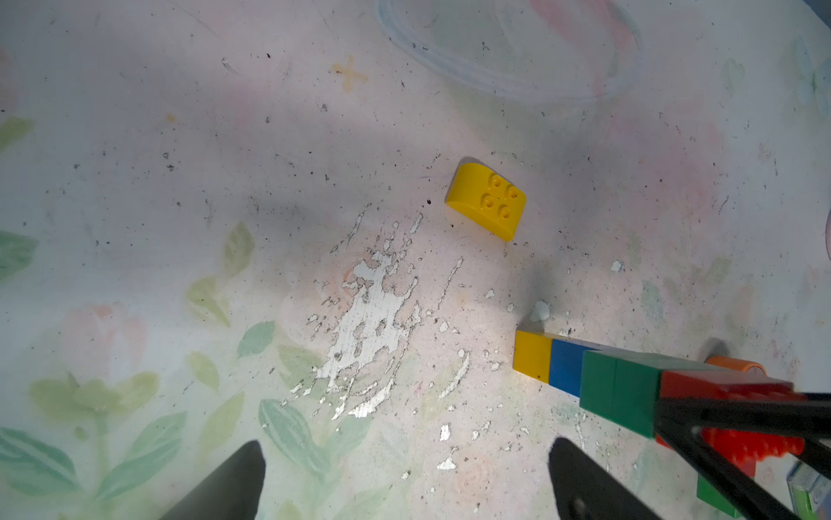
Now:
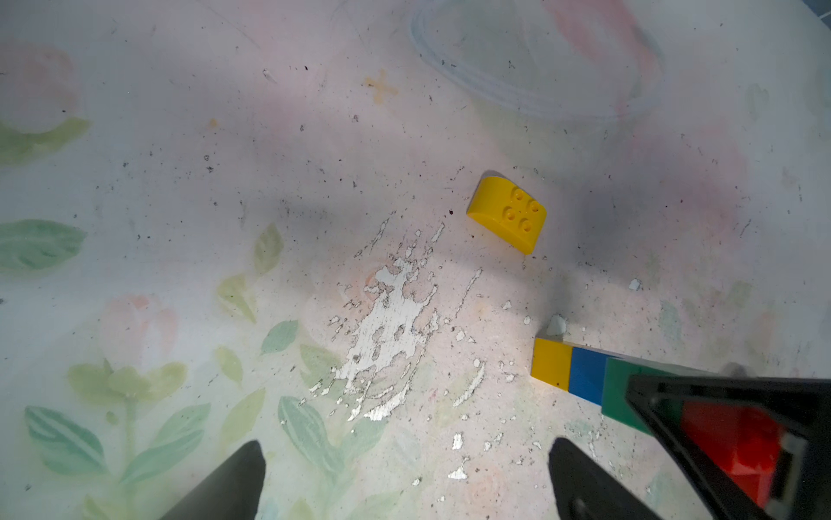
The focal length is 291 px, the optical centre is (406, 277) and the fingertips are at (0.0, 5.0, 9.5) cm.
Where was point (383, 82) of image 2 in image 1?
[351, 69]
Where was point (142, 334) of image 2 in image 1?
[108, 344]
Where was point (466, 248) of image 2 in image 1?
[446, 238]
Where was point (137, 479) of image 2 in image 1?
[113, 494]
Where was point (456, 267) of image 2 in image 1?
[436, 258]
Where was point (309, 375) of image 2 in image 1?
[289, 376]
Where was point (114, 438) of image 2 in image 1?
[85, 454]
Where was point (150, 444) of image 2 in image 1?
[125, 457]
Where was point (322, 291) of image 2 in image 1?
[298, 290]
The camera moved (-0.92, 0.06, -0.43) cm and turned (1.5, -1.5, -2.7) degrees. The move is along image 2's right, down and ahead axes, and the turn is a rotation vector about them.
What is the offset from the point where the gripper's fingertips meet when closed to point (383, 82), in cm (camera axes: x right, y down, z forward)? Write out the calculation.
In image 1: (351, 69)
Lens distortion: small
Corrected for the turn = (351, 69) rotated by (-1.5, 1.5, 2.7) degrees = (369, 79)
Shift in x = 369 − 383 = -14 px
Pixels from centre = 369 − 406 = -37 px
Depth = (focal length × move right − pixels from centre × move ahead) / shift = (291 × (-0.92) − (-37) × (-0.43)) / (-14) = (-267.72 − 15.91) / (-14) = -283.63 / (-14) = 20.3 cm
Right of the camera ≈ -1.6 cm
Down from the camera ≈ -12.7 cm
Offset = (right, down, depth) − fingertips = (-1.6, -12.7, 20.3) − (0.0, 5.0, 9.5) = (-1.6, -17.7, 10.8) cm
Between the fingers? no
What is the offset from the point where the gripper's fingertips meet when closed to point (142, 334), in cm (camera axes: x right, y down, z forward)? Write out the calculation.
In image 1: (108, 344)
Lens distortion: small
Corrected for the turn = (108, 344) rotated by (-1.5, 1.5, 2.7) degrees = (119, 337)
Shift in x = 119 − 142 = -23 px
Pixels from centre = 119 − 406 = -287 px
Depth = (focal length × move right − pixels from centre × move ahead) / shift = (291 × (-0.92) − (-287) × (-0.43)) / (-23) = (-267.72 − 123.41) / (-23) = -391.13 / (-23) = 17.0 cm
Right of the camera ≈ -15.4 cm
Down from the camera ≈ 3.0 cm
Offset = (right, down, depth) − fingertips = (-15.4, 3.0, 17.0) − (0.0, 5.0, 9.5) = (-15.4, -2.0, 7.5) cm
Between the fingers? no
